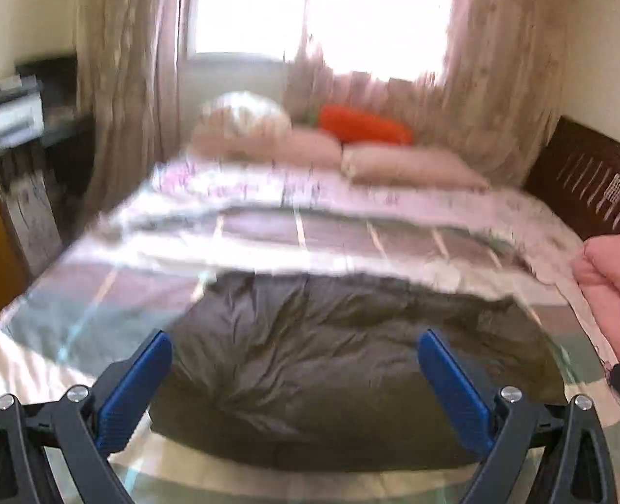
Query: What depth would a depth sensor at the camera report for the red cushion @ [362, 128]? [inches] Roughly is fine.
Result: Looks like 52 inches.
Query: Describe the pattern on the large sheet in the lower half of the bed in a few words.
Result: Wide stripes crossing like a plaid
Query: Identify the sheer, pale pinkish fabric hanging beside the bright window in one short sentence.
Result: It is a curtain.
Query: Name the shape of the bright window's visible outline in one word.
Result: Rectangular
